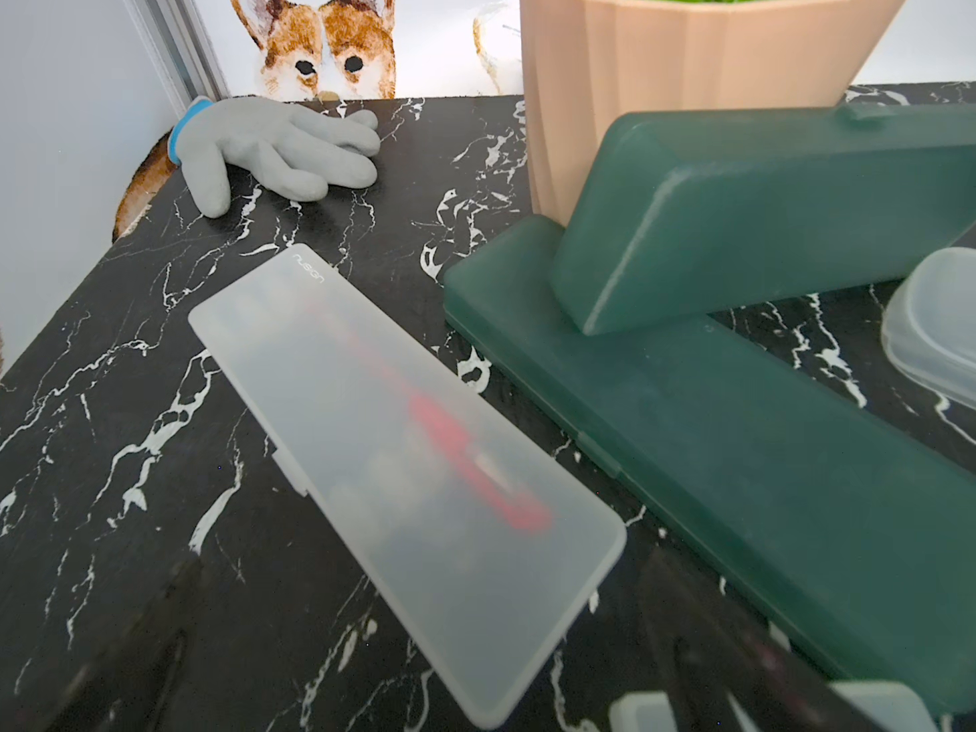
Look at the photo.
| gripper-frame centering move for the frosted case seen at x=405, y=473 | left by 1 centimetre and down by 3 centimetres |
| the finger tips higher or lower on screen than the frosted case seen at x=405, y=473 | lower |
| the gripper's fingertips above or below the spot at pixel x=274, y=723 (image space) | above |
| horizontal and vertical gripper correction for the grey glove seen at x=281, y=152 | left by 10 centimetres and up by 4 centimetres |
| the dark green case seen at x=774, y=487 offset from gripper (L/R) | right by 11 centimetres |
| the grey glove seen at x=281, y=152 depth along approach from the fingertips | 26 centimetres |
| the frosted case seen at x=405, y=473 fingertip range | 6 centimetres |
